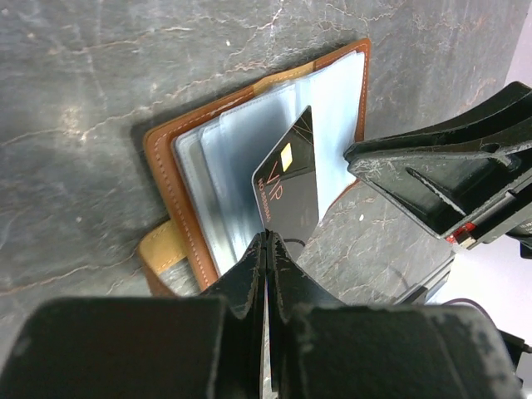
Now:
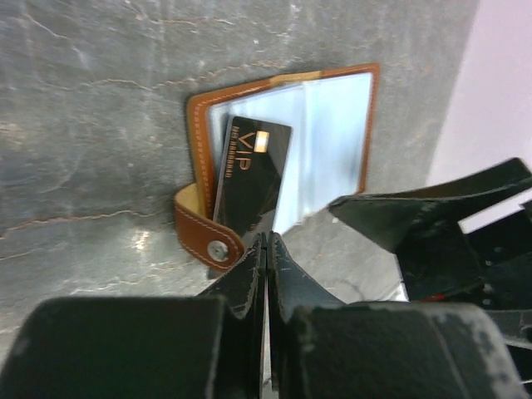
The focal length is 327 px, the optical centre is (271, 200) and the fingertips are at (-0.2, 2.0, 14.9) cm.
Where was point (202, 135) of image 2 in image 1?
[168, 170]
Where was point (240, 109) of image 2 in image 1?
[216, 131]
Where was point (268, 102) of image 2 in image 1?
[254, 114]
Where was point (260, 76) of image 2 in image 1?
[240, 83]
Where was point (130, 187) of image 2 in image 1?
[83, 242]
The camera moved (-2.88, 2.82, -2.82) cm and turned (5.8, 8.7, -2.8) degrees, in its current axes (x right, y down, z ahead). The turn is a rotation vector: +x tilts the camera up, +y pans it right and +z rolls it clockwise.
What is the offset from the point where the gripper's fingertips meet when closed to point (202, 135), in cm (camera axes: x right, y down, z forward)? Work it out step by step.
Same point in image 1: (168, 170)
Lens distortion: small
Corrected for the turn = (168, 170) rotated by (-5.8, -8.7, 2.8) degrees = (112, 196)
Shift in x = 112 − 202 = -90 px
Pixels from centre = 112 − 271 = -159 px
Depth = (focal length × move right − pixels from centre × move ahead) ÷ shift = (327 × (-2.88) − (-159) × (-2.82)) ÷ (-90) = (-941.76 − 448.38) ÷ (-90) = -1390.14 ÷ (-90) = 15.4 cm
Right of the camera = (x − centre x) × depth ÷ focal length = (202 − 271) × 15.4 ÷ 327 = -3.2 cm
Down from the camera = (y − centre y) × depth ÷ focal length = (135 − 200) × 15.4 ÷ 327 = -3.1 cm
Offset = (right, down, depth) − fingertips = (-3.2, -3.1, 15.4) − (-0.2, 2.0, 14.9) = (-3.0, -5.1, 0.5) cm
Would closing now pinch that exact spot? no
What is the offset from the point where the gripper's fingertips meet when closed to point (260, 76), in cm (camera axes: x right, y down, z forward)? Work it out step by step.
Same point in image 1: (240, 83)
Lens distortion: small
Corrected for the turn = (240, 83) rotated by (-5.8, -8.7, 2.8) degrees = (196, 114)
Shift in x = 196 − 260 = -64 px
Pixels from centre = 196 − 271 = -75 px
Depth = (focal length × move right − pixels from centre × move ahead) ÷ shift = (327 × (-2.88) − (-75) × (-2.82)) ÷ (-64) = (-941.76 − 211.5) ÷ (-64) = -1153.26 ÷ (-64) = 18.0 cm
Right of the camera = (x − centre x) × depth ÷ focal length = (260 − 271) × 18.0 ÷ 327 = -0.6 cm
Down from the camera = (y − centre y) × depth ÷ focal length = (76 − 200) × 18.0 ÷ 327 = -6.8 cm
Offset = (right, down, depth) − fingertips = (-0.6, -6.8, 18.0) − (-0.2, 2.0, 14.9) = (-0.4, -8.8, 3.1) cm
Would closing now pinch that exact spot? no
